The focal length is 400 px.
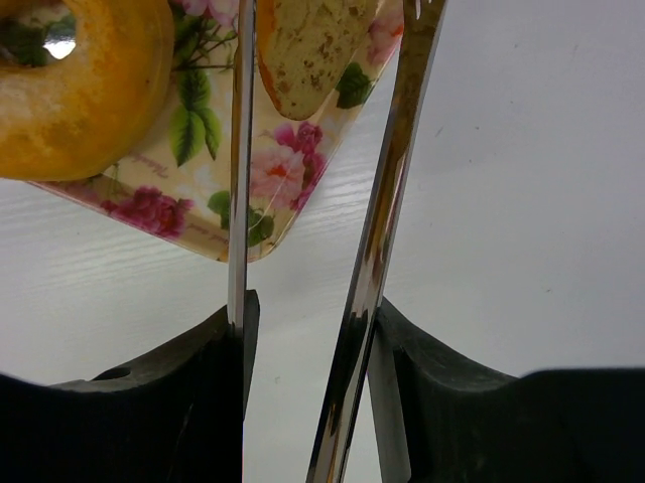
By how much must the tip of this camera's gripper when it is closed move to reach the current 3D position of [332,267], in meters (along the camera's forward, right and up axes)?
(0.065, 0.009, 0.007)

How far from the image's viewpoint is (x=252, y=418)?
0.25 m

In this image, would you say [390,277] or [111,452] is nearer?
[111,452]

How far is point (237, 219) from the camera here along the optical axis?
0.19 m

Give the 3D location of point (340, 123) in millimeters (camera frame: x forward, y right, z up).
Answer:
(169, 7, 51)

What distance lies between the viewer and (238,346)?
114 mm

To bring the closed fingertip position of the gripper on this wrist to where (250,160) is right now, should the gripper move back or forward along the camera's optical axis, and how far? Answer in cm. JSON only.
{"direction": "forward", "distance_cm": 3.1}

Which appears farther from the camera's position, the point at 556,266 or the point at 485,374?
the point at 556,266

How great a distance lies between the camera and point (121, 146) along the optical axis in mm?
139

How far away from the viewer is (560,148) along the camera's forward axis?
206 millimetres

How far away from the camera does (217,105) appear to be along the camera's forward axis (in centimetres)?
16.7

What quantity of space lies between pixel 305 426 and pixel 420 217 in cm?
16.0

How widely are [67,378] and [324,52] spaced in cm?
21.5

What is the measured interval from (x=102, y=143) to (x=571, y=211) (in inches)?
9.23

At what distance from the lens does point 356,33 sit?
157 millimetres

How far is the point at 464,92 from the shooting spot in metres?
0.18

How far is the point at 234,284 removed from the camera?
20.8 cm

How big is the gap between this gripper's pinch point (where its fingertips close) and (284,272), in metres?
0.06

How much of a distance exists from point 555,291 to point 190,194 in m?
0.22

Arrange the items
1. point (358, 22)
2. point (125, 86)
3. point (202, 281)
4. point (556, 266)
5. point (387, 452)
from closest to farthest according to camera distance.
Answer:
point (387, 452) < point (125, 86) < point (358, 22) < point (202, 281) < point (556, 266)

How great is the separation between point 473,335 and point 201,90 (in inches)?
8.31

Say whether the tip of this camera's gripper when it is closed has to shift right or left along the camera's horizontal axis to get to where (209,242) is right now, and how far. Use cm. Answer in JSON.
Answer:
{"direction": "left", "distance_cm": 4.8}

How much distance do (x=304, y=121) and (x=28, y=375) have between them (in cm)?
20.0

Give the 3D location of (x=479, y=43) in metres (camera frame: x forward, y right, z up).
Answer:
(0.176, 0.069, 0.090)

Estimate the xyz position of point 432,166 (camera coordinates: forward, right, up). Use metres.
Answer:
(0.198, 0.054, 0.039)

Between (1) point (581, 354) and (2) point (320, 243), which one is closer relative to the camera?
(2) point (320, 243)

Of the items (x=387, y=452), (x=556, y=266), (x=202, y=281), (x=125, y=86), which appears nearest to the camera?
(x=387, y=452)
